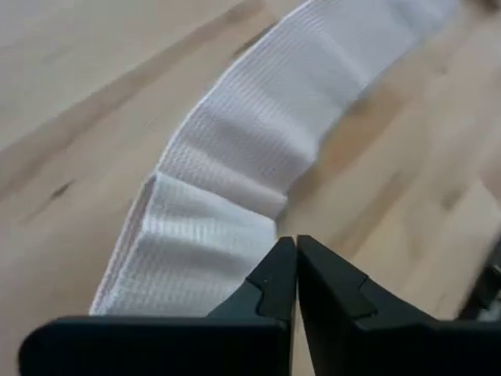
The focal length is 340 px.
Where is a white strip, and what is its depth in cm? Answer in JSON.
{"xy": [196, 240], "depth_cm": 17.6}
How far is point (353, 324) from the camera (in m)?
0.057
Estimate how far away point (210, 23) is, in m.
0.211
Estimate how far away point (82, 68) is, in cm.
17.7
